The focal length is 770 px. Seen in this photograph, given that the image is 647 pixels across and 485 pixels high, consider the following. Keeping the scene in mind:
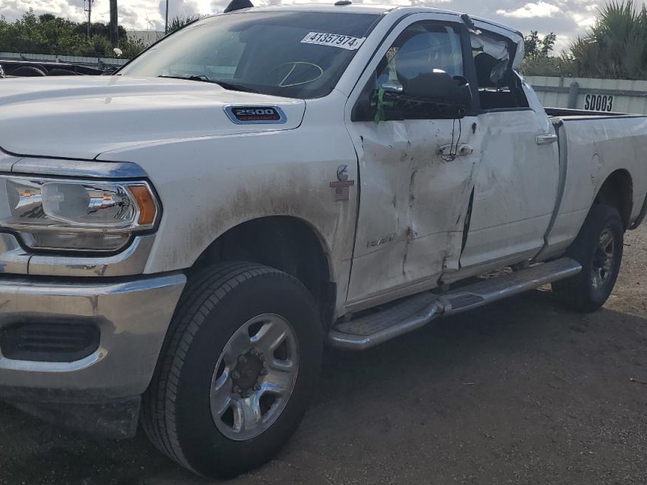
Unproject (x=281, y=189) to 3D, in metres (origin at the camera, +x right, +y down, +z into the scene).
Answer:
(-0.17, -0.21, 3.05)

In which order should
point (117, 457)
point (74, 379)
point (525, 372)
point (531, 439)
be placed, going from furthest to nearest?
point (525, 372) > point (531, 439) > point (117, 457) > point (74, 379)

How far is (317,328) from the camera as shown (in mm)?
3252

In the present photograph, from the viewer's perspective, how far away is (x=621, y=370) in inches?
191

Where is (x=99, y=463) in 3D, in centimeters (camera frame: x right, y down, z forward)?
(-91, 90, 313)

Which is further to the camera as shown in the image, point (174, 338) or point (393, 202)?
point (393, 202)

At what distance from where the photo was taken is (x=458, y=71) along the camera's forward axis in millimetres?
4436

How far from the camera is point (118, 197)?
2506 millimetres

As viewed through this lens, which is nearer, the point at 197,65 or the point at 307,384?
the point at 307,384

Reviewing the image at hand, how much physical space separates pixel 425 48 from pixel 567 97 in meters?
10.6

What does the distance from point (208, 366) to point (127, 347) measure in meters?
0.35

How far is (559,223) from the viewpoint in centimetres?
528

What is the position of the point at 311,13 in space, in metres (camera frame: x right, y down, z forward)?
(-0.07, -1.24, 4.17)

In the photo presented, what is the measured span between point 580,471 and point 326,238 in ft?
4.96

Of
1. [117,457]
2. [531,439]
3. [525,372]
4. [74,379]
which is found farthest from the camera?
[525,372]

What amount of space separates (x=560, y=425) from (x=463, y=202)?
1.23 meters

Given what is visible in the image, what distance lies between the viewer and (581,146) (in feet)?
17.4

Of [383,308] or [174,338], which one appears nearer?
[174,338]

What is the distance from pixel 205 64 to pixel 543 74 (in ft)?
50.6

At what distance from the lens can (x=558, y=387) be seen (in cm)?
448

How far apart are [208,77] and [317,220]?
1141 millimetres

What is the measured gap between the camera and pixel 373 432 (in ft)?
12.0

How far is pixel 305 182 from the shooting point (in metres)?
3.16
